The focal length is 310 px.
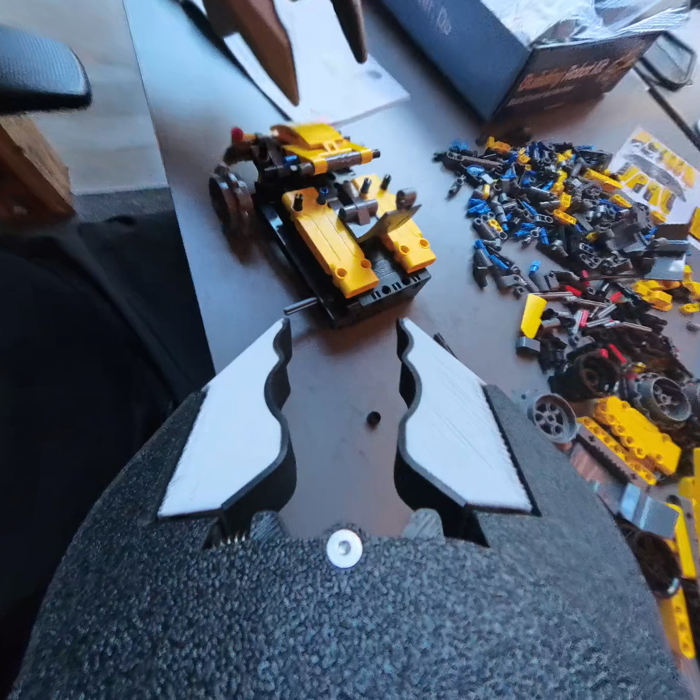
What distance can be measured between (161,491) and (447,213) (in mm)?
263

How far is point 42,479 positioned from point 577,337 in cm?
33.3

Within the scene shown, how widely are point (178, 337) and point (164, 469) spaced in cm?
21.6

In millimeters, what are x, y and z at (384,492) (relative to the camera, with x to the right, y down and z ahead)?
(19, 78, 166)

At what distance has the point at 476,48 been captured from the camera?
0.272m

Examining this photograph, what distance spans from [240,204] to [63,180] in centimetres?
112.3

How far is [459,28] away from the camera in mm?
276

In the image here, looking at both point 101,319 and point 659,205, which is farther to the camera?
point 659,205

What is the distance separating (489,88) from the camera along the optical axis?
0.912 ft

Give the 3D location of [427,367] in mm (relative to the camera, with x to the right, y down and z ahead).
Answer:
(26, 6, 103)

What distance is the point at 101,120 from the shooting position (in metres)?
1.047

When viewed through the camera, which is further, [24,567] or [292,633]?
[24,567]

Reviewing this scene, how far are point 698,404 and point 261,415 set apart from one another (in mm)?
296

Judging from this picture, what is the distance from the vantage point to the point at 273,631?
4.2 centimetres

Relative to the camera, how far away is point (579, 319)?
23.4 centimetres

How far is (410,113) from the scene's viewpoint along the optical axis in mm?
287

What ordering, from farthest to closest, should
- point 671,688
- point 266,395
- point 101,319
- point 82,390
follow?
point 101,319
point 82,390
point 266,395
point 671,688

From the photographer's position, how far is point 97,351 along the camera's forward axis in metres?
0.203

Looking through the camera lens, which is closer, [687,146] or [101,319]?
[101,319]

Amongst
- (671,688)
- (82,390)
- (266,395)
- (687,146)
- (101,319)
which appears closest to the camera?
(671,688)

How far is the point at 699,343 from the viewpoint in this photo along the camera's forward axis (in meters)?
0.256

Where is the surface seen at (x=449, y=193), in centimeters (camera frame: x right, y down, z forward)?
(8.4, -13.1, 26.0)

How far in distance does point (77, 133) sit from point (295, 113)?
1.247 m
